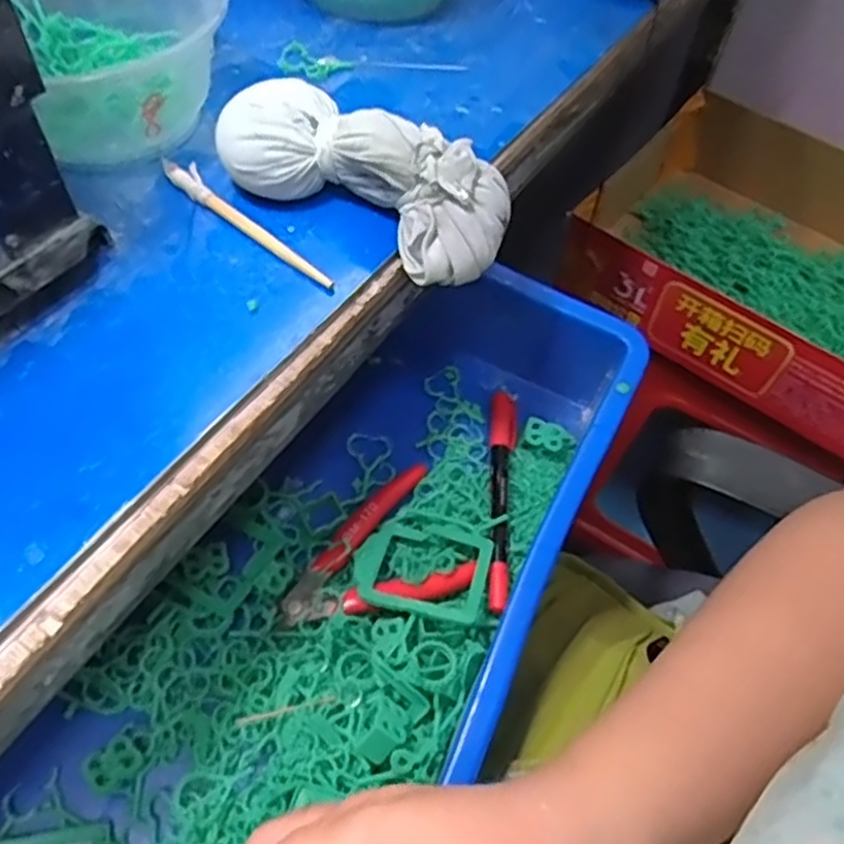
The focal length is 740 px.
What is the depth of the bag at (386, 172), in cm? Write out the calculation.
Opposite edges: (229, 99), (500, 248)
True size across the view ≈ 14.0 cm
Apparent size = √((500 − 229)² + (248 − 99)²) = 309 px
Depth = focal length × true size ÷ apparent size = 740 × 14.0 ÷ 309 = 33.5 cm
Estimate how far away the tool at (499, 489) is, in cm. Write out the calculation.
Opposite edges: (503, 391), (500, 614)
True size across the view ≈ 12.8 cm
Apparent size = √((503 − 500)² + (614 − 391)²) = 223 px
Depth = focal length × true size ÷ apparent size = 740 × 12.8 ÷ 223 = 42.5 cm
